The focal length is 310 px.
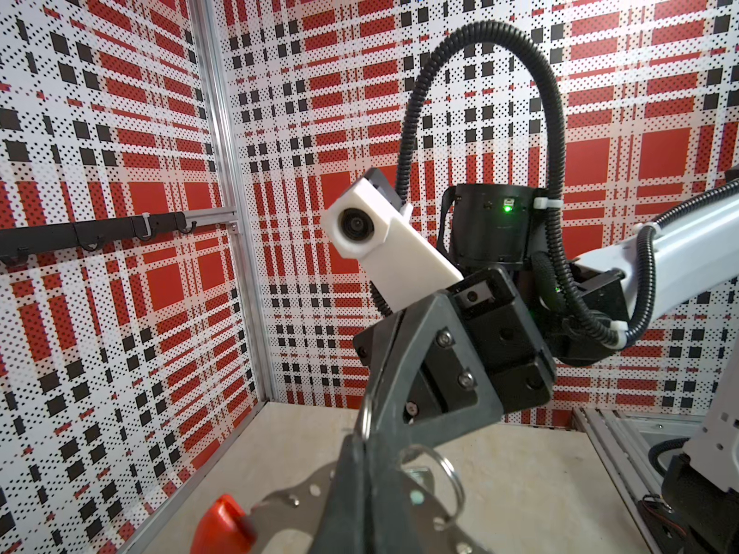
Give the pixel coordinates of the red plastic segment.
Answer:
(222,527)

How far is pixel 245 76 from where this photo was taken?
0.67 meters

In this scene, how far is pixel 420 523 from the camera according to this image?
101 millimetres

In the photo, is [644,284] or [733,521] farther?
[733,521]

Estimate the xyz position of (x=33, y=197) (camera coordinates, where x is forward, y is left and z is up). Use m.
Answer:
(0.386, 0.425, 0.094)

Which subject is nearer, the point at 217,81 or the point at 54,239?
the point at 54,239

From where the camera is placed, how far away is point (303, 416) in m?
0.73

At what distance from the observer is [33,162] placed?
385 mm

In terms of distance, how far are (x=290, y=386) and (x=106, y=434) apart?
1.355 feet

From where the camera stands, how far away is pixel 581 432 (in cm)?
63.2

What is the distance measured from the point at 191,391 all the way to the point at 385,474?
70.2 cm

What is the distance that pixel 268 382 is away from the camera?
84.4cm

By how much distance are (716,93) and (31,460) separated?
1.11 metres

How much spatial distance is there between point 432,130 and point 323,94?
0.24 metres

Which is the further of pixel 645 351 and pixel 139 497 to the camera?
pixel 645 351

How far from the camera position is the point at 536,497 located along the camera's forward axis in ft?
1.63

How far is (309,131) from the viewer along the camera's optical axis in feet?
2.18

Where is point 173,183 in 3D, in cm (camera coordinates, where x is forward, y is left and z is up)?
(58.5, 37.3, 16.6)
